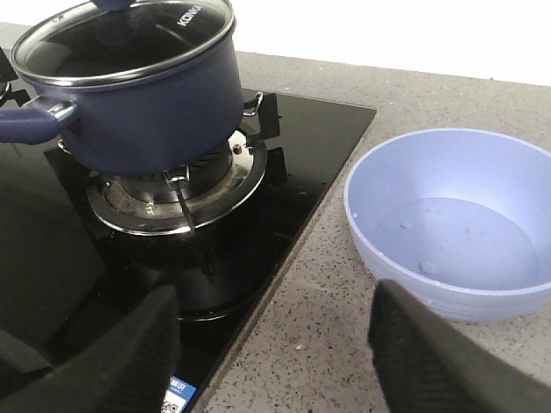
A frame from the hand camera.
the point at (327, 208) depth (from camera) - 376 millimetres
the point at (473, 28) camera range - 482 millimetres
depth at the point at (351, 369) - 271 millimetres
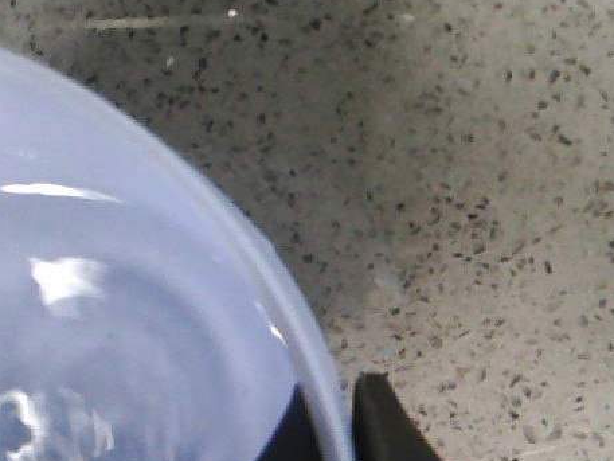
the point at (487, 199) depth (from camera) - 148 millimetres
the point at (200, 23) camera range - 161 millimetres
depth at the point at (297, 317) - 148 millimetres
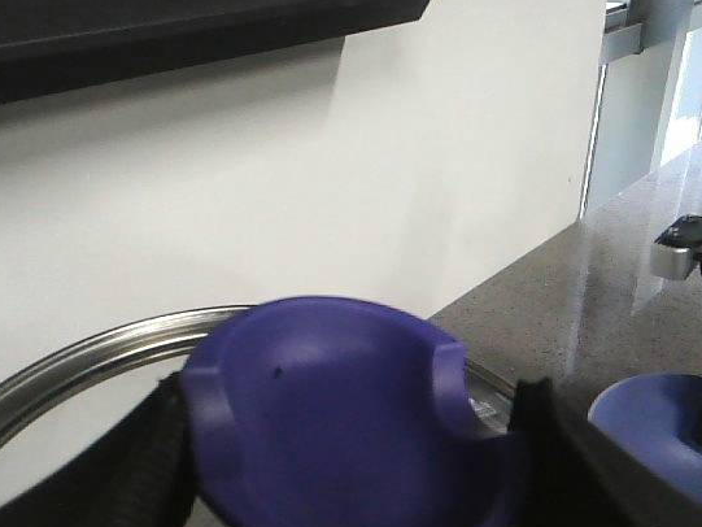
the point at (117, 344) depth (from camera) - 185 millimetres
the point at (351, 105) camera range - 461 millimetres
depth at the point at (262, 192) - 431 millimetres
